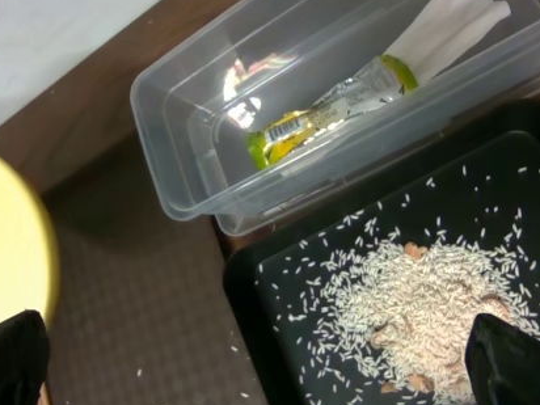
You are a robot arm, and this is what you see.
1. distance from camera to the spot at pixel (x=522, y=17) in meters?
About 0.323 m from the camera.
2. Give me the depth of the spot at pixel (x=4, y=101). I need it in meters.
Close to 0.528 m.
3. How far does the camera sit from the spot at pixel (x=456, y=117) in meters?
Around 0.328 m.
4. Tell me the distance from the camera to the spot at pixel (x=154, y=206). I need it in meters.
The depth is 0.437 m.
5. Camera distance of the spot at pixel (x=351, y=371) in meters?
Close to 0.335 m.
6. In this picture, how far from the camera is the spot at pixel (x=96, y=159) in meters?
Around 0.480 m.
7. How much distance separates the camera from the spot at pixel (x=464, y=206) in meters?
I'd estimate 0.321 m.
